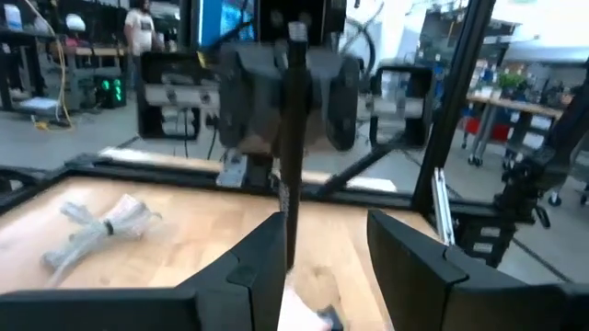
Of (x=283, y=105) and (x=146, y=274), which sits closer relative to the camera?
(x=283, y=105)

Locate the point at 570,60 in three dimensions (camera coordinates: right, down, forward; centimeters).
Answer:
(407.1, -161.9, 440.1)

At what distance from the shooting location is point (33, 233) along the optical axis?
40.7 centimetres

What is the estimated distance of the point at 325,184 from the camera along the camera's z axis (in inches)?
24.75

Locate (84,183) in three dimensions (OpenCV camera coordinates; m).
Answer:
(-0.400, 0.028, 0.555)

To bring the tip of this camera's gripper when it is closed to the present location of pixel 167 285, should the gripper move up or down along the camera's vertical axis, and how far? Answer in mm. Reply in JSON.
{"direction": "down", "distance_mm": 122}

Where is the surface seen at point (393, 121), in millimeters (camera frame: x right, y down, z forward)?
(65, -32, 200)

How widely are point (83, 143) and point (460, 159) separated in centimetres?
492.1

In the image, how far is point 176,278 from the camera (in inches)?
14.59

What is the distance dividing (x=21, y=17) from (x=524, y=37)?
22.567ft

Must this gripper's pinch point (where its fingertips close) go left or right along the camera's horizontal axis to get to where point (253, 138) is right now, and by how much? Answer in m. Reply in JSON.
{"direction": "left", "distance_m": 0.032}

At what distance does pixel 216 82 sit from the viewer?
0.595ft

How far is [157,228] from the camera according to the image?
0.459m

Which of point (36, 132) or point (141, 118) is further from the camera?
point (36, 132)

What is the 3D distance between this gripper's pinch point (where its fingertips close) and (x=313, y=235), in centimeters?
41.0

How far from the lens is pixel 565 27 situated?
4378 millimetres

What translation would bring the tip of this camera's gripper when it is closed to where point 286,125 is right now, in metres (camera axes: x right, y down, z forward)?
(-0.014, -0.036, 0.008)

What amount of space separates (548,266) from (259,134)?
2.808 metres

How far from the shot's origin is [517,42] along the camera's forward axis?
15.844ft

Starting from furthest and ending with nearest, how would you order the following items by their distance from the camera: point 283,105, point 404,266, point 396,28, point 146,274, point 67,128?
1. point 396,28
2. point 67,128
3. point 146,274
4. point 283,105
5. point 404,266

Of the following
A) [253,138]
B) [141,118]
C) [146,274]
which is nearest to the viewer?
[253,138]

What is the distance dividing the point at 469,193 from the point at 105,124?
4.390 metres

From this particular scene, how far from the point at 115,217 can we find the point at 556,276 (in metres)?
2.703

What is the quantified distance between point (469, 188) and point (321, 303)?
358.7cm

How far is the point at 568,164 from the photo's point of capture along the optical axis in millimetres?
599

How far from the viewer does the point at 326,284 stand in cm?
39.9

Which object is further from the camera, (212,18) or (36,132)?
(36,132)
